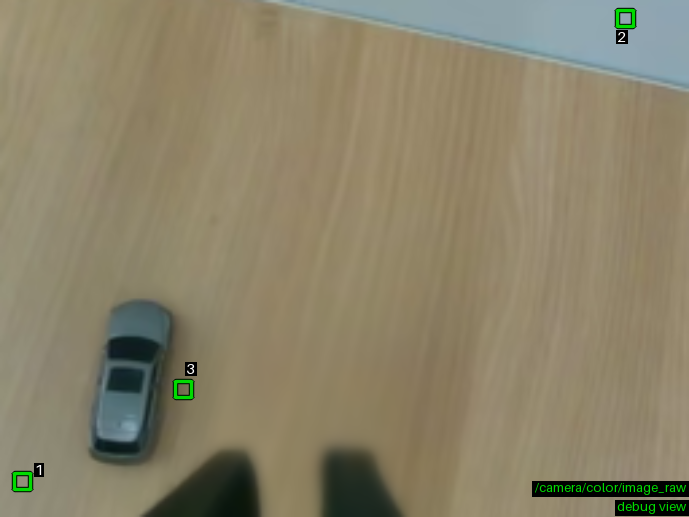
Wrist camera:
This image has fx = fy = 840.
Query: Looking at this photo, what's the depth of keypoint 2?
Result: The distance between the camera and keypoint 2 comes out to 37.4 centimetres.
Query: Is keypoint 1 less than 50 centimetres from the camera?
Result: Yes.
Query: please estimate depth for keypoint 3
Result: Seen from the camera, keypoint 3 lies at a depth of 36.2 centimetres.
